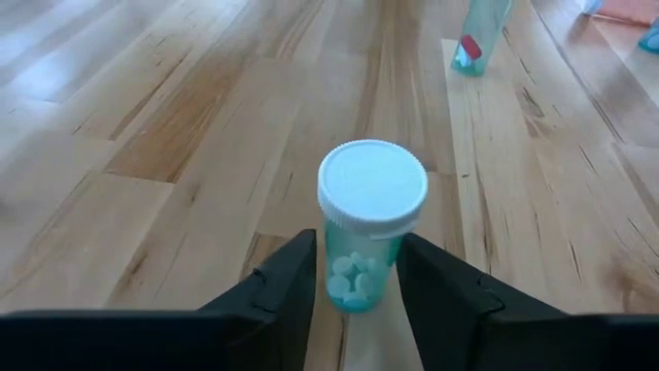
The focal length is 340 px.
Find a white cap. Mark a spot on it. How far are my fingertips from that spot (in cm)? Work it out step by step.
Where the fingertips would meet: at (362, 246), depth ≈ 11.0 cm
White cap: at (372, 174), depth ≈ 8.2 cm
Forward = object depth − fingertip depth = 8.2 − 11.0 = -2.8 cm
Right of the fingertips ≈ 0.0 cm
Down from the fingertips ≈ -2.2 cm
Straight-line distance = √(forward² + right² + down²) = √((-2.8)² + 0.0² + (-2.2)²) = 3.6 cm
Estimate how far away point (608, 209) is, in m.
0.154
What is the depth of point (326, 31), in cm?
25.7
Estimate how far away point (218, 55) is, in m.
0.229
